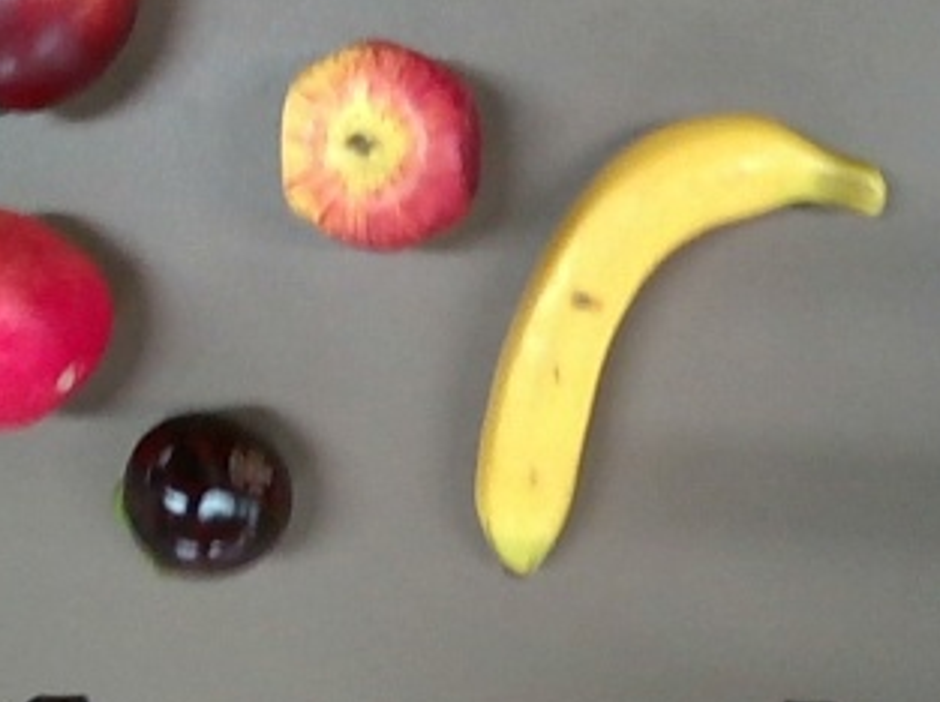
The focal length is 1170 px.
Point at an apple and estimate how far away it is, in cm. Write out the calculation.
Location: (382, 118)
Edge pixels: (381, 40), (381, 250)
Apparent size = 250 - 40 = 210 px
Real size ≈ 6.7 cm
Depth = focal length · real size / apparent size = 1170 · 6.7 / 210 = 37.3 cm
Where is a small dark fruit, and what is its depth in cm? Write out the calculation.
Location: (208, 490)
Edge pixels: (121, 492), (289, 492)
Apparent size = 289 - 121 = 168 px
Real size ≈ 5.8 cm
Depth = focal length · real size / apparent size = 1170 · 5.8 / 168 = 40.4 cm
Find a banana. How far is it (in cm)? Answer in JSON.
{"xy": [701, 175], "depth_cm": 39.1}
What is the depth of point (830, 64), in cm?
41.5
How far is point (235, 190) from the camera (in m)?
0.439
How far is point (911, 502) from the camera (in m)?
0.432
